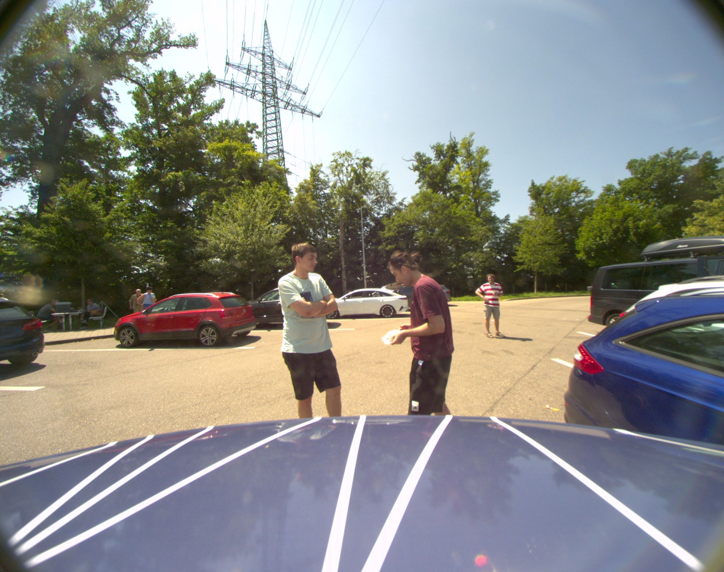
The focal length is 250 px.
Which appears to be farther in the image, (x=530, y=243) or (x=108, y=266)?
(x=530, y=243)

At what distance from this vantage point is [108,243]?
12558 mm

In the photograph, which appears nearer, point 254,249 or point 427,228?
point 254,249

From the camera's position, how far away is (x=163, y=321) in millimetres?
6960

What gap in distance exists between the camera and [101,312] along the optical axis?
1114cm

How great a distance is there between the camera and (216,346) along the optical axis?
22.4ft

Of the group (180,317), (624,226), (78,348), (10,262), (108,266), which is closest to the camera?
(180,317)

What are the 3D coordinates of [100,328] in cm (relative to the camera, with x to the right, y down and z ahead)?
(-1086, 162, 1050)

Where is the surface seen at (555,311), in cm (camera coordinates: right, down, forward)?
(1028, 119, 1358)

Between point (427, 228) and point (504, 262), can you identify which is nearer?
point (427, 228)

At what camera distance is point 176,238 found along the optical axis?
2141 centimetres

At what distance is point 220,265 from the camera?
15995 millimetres

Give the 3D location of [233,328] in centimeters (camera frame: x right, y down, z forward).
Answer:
(-364, 110, 710)

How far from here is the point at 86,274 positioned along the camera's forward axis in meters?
12.0

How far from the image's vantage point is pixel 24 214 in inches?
716

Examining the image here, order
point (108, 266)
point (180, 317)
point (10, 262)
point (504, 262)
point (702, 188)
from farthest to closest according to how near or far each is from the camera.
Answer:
point (702, 188) > point (504, 262) > point (10, 262) > point (108, 266) > point (180, 317)

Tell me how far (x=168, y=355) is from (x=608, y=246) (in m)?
34.5

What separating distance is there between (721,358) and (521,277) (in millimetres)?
40704

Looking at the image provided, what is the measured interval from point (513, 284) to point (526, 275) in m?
3.10

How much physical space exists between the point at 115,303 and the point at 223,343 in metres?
17.0

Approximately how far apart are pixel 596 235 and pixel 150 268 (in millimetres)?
39180

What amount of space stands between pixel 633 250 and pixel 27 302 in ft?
160

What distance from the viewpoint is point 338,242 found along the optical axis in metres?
27.9
